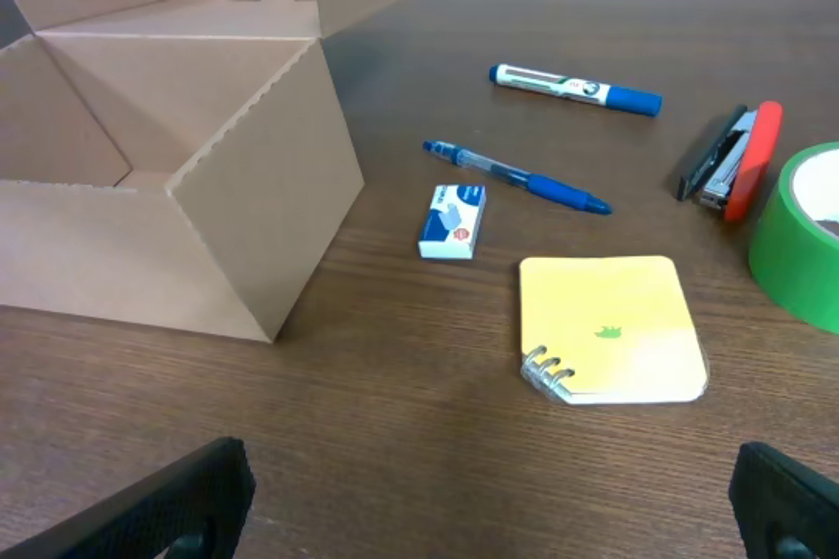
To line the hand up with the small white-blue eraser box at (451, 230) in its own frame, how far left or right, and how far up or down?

Move the gripper 25 millimetres left and 24 millimetres down.

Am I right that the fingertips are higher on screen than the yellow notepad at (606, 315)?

No.

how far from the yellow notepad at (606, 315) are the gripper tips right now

Looks like 161 millimetres.

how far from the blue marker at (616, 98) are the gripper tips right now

Looks like 339 millimetres.

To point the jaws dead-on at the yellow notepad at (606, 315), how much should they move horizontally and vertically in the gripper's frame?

Aligning the claw with the yellow notepad at (606, 315) in the gripper's own frame takes 54 millimetres right and 47 millimetres down.

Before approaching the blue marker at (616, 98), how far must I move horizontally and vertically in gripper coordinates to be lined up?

The in-plane displacement from the gripper axis to the blue marker at (616, 98) amounts to 89 millimetres right and 37 millimetres up.

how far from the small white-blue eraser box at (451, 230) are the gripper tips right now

Looks like 206 millimetres.

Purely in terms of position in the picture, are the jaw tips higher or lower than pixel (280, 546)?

In the picture, the jaw tips appear higher than pixel (280, 546).

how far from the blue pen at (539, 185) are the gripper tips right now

Looks like 244 millimetres.

